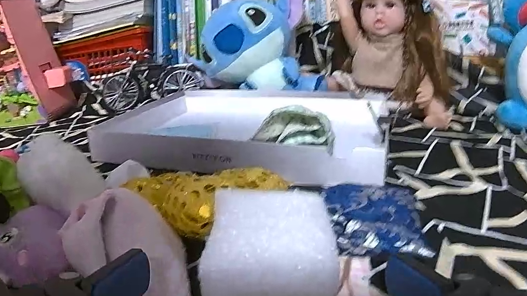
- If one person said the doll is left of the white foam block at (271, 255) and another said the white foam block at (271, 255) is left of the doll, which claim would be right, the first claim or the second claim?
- the second claim
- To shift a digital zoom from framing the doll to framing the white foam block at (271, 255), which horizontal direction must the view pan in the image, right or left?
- left
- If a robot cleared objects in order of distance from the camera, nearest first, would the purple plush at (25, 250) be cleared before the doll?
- yes
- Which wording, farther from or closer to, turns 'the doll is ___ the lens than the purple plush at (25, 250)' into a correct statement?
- farther from
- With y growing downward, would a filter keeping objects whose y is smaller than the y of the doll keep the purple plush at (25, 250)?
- no
